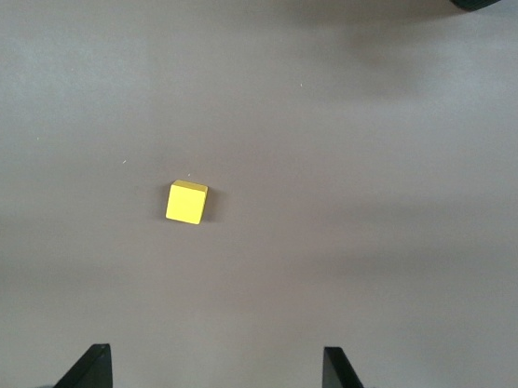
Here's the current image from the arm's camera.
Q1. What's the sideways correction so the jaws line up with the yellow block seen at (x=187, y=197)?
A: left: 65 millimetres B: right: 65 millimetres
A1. A

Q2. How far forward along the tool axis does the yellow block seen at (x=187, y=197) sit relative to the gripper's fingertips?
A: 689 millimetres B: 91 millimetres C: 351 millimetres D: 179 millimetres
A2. C

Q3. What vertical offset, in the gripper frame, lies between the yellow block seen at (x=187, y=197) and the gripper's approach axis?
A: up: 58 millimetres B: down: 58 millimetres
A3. A

